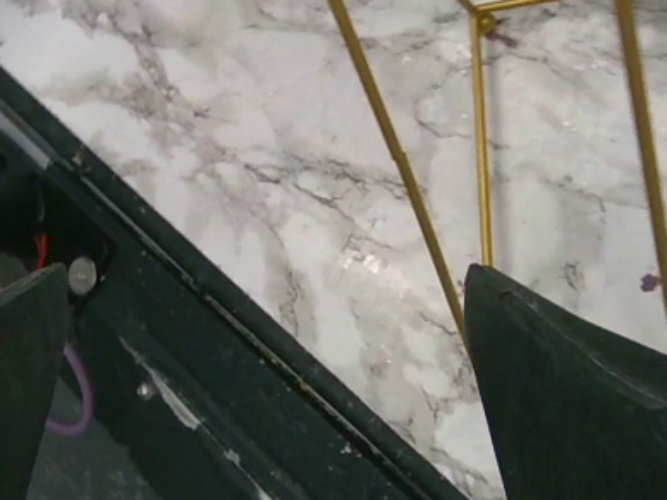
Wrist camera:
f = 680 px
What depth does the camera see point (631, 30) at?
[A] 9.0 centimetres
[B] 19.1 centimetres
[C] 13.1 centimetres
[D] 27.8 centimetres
B
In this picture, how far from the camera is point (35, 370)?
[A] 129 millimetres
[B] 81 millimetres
A
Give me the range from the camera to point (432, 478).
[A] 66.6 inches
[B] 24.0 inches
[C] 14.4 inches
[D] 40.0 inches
C
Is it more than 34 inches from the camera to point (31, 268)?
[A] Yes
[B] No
B
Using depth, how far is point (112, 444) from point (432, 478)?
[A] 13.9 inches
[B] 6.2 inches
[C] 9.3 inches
C
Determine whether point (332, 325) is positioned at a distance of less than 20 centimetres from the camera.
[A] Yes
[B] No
B
